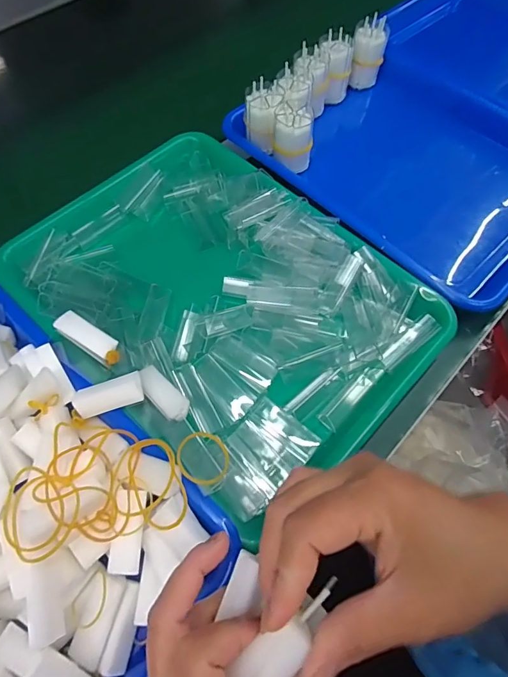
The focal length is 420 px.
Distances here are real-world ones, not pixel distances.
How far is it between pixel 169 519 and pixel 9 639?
0.346 ft

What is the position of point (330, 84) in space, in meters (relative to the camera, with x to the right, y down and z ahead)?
(0.085, -0.283, 0.456)

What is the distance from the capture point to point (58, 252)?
37.5 cm

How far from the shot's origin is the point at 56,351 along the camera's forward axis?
31.4 centimetres

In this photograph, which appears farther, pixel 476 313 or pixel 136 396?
pixel 476 313

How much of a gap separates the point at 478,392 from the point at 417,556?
960 mm

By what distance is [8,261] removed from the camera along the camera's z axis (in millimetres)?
362

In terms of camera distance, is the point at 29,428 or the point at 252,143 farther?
the point at 252,143

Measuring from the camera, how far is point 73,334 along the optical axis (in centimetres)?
31.0

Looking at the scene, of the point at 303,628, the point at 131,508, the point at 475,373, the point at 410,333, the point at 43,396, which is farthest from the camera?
the point at 475,373

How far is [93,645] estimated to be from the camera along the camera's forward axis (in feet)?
0.822

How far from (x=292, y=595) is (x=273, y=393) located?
0.166 metres

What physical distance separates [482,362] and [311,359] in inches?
33.22

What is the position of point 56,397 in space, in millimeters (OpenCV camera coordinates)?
(-140, 41, 299)

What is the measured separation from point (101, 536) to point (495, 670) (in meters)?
0.233

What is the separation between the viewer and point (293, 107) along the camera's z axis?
0.397 m

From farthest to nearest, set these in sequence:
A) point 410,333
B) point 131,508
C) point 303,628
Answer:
point 410,333
point 131,508
point 303,628

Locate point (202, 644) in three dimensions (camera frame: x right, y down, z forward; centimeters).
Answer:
(-2.1, 12.2, 17.5)

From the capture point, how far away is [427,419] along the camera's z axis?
80.5 cm

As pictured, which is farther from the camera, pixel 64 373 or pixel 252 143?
pixel 252 143

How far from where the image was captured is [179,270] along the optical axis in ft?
1.312

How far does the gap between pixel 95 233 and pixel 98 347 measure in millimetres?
141

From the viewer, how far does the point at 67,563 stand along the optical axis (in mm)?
255
